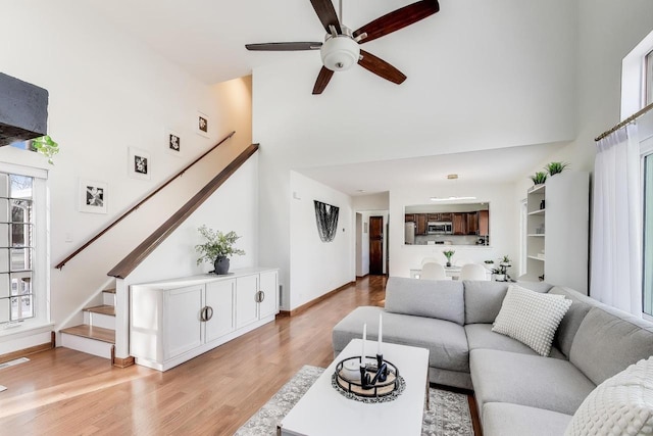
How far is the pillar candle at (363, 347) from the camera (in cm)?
177.1
